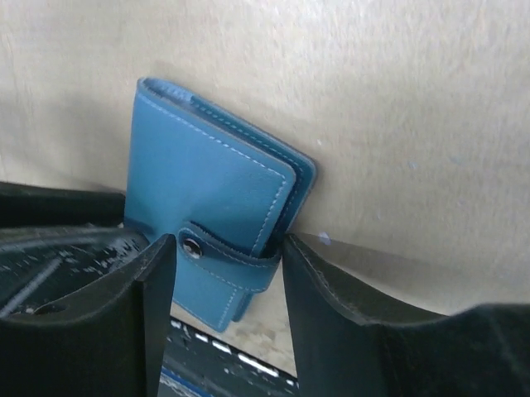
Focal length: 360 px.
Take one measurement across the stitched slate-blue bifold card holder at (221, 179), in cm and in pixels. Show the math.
True size: about 7.5 cm
Opposite edges: (128, 171), (279, 251)
Size in the image = sqrt((279 - 128)^2 + (251 - 171)^2) = 171 px
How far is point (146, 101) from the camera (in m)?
0.138
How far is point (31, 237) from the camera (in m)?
0.135
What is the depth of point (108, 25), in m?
0.152
